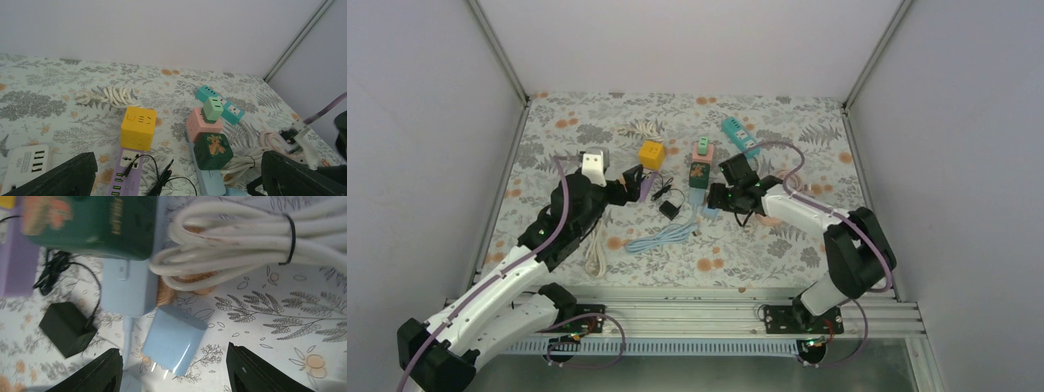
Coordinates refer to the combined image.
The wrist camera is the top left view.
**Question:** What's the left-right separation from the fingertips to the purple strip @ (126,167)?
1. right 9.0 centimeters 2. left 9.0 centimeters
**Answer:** 2

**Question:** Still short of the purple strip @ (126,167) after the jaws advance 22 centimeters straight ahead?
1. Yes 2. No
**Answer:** 2

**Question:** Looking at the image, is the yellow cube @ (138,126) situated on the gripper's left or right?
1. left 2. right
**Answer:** 1

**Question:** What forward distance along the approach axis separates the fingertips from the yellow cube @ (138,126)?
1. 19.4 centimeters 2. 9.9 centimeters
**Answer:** 1

